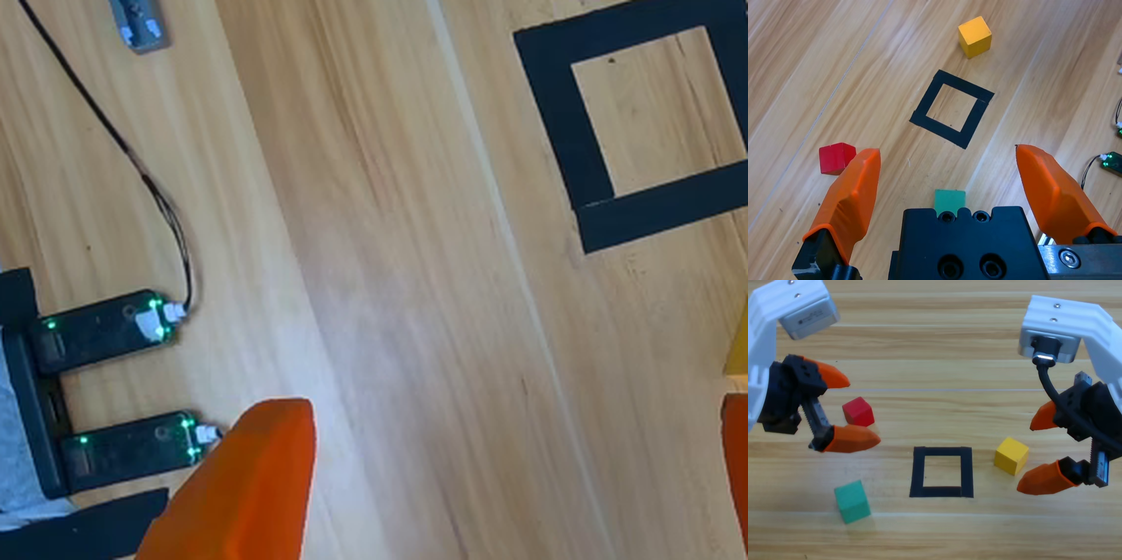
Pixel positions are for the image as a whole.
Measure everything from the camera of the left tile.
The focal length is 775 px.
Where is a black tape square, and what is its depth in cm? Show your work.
Pixel: (568, 129)
Edges: (626, 0), (693, 222)
Span in the image = √((693 - 626)² + (222 - 0)²) = 232 px
Real span ≈ 10.2 cm
Depth = focal length × real span / span in the image = 775 × 10.2 / 232 = 34.1 cm
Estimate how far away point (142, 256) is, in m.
0.327
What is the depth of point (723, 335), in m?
0.339
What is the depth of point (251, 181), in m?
0.329
